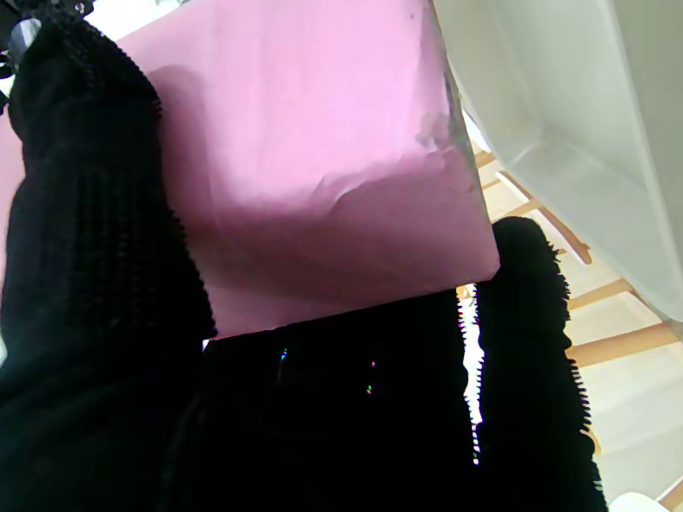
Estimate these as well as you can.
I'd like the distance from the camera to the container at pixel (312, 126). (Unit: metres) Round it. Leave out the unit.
0.08
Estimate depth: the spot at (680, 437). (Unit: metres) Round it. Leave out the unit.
0.38
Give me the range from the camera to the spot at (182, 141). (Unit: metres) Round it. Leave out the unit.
0.10
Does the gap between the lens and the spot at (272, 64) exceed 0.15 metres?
no
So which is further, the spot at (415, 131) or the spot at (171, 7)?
spot at (171, 7)
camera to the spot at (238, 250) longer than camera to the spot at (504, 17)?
no
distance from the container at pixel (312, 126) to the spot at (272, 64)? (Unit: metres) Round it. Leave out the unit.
0.02
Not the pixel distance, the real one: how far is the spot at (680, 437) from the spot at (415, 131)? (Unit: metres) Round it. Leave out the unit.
0.42
